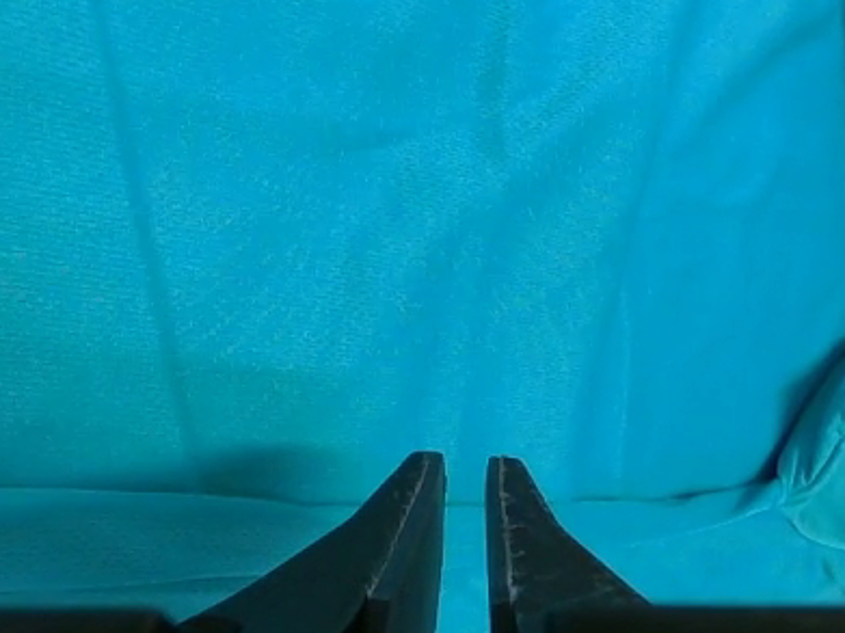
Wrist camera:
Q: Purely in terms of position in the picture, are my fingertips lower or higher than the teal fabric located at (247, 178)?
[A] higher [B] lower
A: B
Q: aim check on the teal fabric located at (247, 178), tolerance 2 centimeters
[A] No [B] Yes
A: A
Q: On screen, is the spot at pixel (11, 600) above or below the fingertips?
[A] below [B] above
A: A
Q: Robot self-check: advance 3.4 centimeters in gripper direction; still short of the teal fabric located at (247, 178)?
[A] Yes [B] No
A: A
